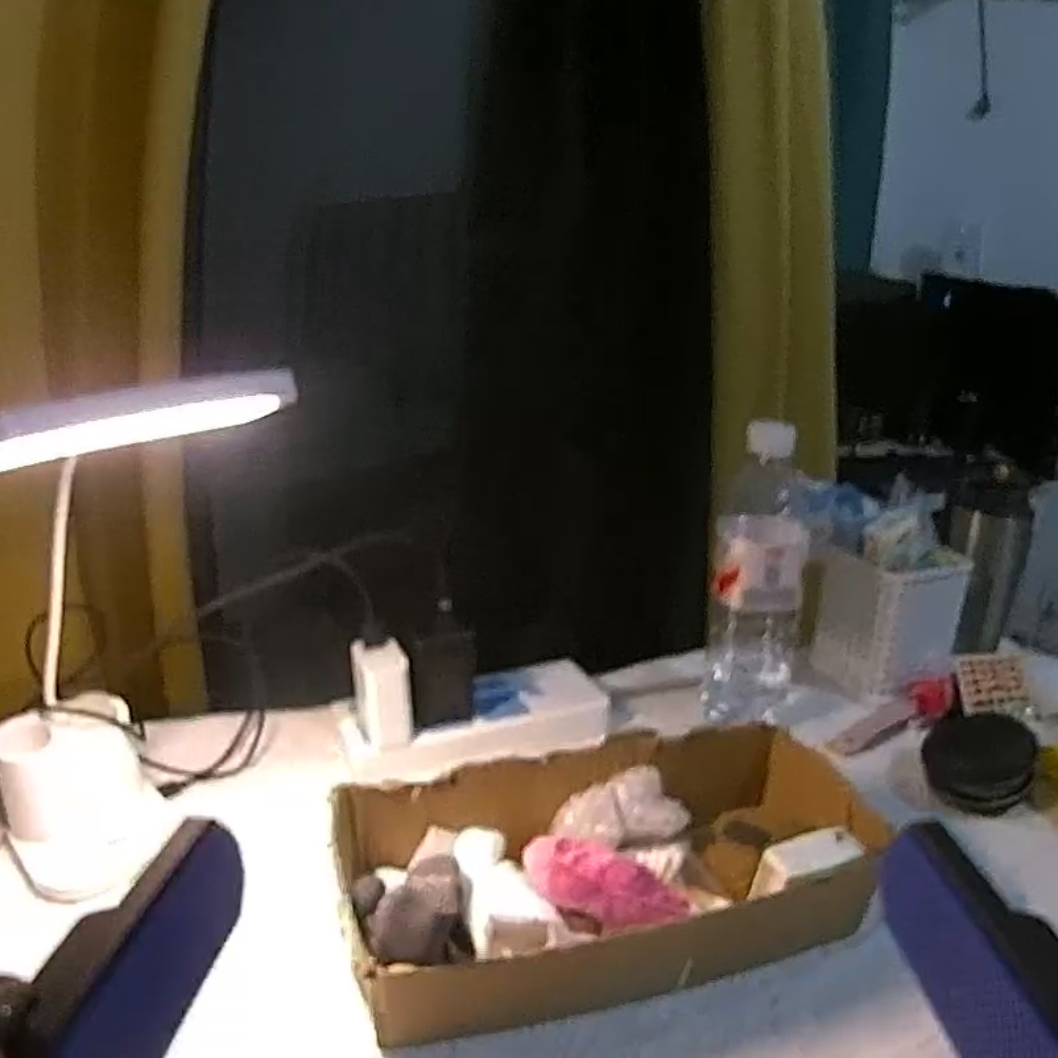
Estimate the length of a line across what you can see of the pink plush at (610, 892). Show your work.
Physical size ≈ 7.1 cm
Edges: (523, 856), (676, 919)
Size in pixels = √((676 - 523)² + (919 - 856)²) = 165 px
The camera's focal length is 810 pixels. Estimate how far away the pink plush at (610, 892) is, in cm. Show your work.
Distance from the camera = focal length × physical size / size in pixels = 810 × 7.1 / 165 = 34.9 cm
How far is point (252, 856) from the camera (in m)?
0.43
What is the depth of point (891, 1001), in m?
0.35
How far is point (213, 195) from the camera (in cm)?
69.2
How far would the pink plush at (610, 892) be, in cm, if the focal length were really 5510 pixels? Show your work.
Distance from the camera = focal length × physical size / size in pixels = 5510 × 7.1 / 165 = 237.1 cm
